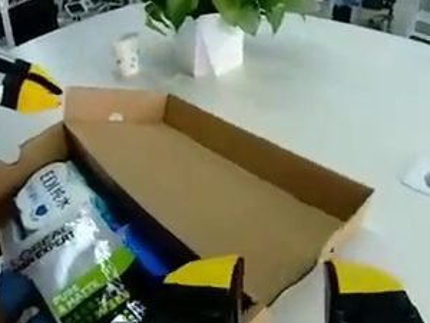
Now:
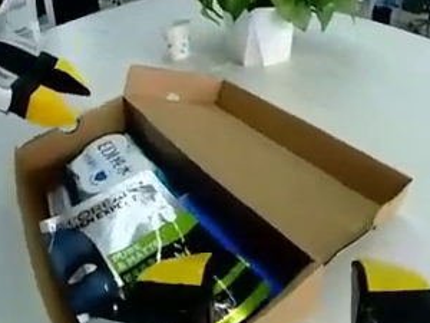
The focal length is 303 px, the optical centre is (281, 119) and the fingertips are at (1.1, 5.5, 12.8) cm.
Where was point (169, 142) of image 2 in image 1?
[105, 171]
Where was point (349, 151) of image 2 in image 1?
[304, 164]
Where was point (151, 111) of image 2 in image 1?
[89, 137]
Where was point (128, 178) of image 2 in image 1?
[67, 212]
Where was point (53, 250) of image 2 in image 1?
out of view
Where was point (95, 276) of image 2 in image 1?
[39, 320]
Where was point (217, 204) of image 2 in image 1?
[155, 237]
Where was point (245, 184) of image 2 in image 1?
[191, 209]
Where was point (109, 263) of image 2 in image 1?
[50, 306]
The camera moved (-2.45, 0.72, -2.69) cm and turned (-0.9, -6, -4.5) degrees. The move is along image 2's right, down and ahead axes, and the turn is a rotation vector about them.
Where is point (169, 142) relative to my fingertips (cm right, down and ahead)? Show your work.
Match in image 1: (105, 171)
Lens distortion: too large to triangulate
Depth ≈ 25.6 cm
Right of the camera ≈ -9.9 cm
Down from the camera ≈ 2.1 cm
Offset = (right, down, depth) − fingertips = (-9.9, 2.1, 25.6) − (1.1, 5.5, 12.8) = (-11.0, -3.4, 12.8) cm
Would the fingertips close on that exact spot? no
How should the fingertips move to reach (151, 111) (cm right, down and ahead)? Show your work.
Match in image 1: (89, 137)
Lens distortion: too large to triangulate
Depth ≈ 30.5 cm
Right of the camera ≈ -14.0 cm
Down from the camera ≈ -0.9 cm
Offset = (right, down, depth) − fingertips = (-14.0, -0.9, 30.5) − (1.1, 5.5, 12.8) = (-15.1, -6.4, 17.7) cm
Would the fingertips close on that exact spot? no
